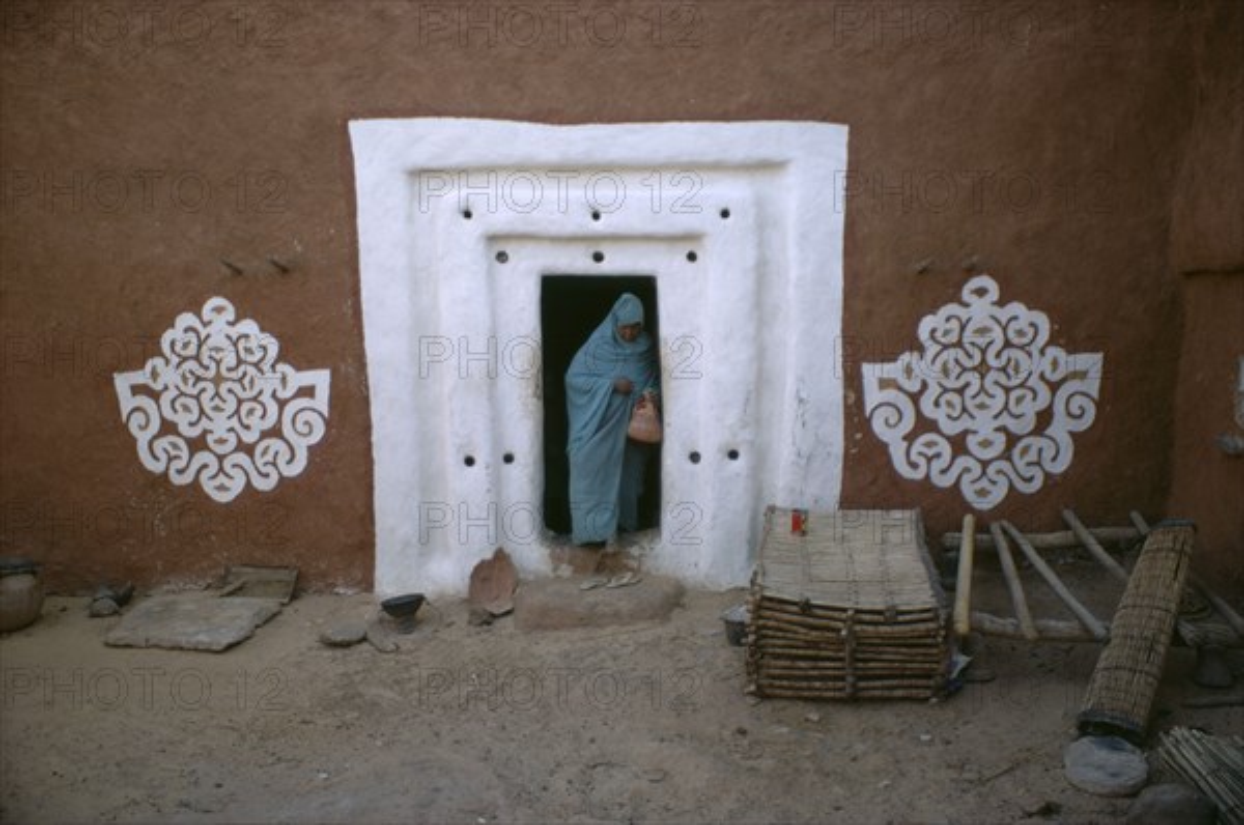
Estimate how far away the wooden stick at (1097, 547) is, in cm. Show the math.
Edges: (1062, 511), (1125, 582)
Physical span ≈ 41.2 cm
Span in pixels = √((1125 - 1062)² + (582 - 511)²) = 95 px
Focal length ≈ 1180 px
Depth = focal length · physical span / span in pixels = 1180 · 41.2 / 95 = 511.7 cm
